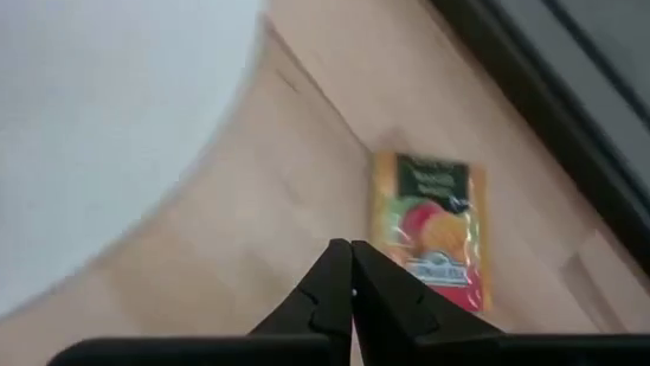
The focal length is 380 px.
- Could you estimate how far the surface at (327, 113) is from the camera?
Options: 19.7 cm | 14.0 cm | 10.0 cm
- 19.7 cm
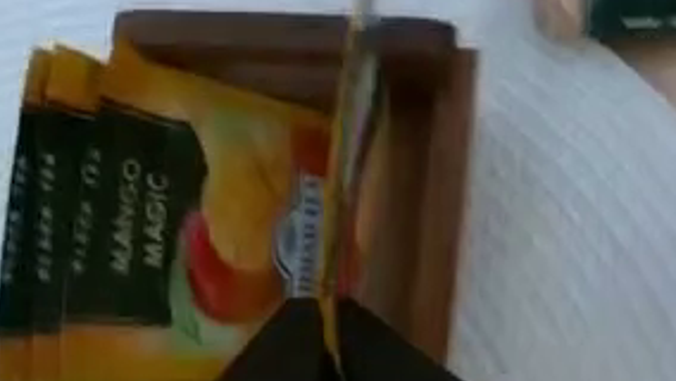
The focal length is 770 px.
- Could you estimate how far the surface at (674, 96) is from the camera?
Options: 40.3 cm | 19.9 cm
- 19.9 cm
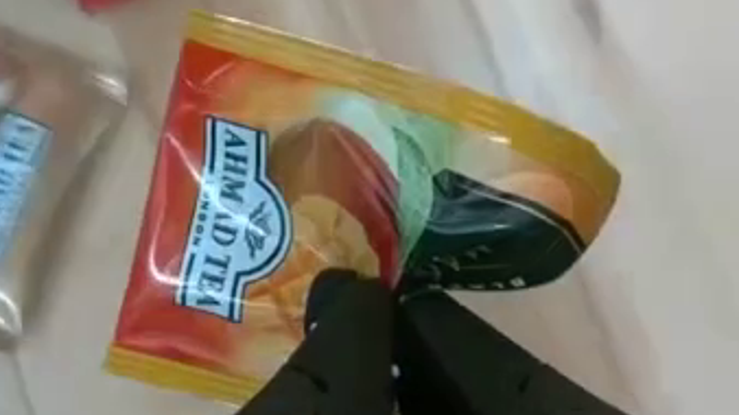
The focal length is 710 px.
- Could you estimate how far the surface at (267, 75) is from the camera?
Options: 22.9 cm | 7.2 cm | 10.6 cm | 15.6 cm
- 10.6 cm
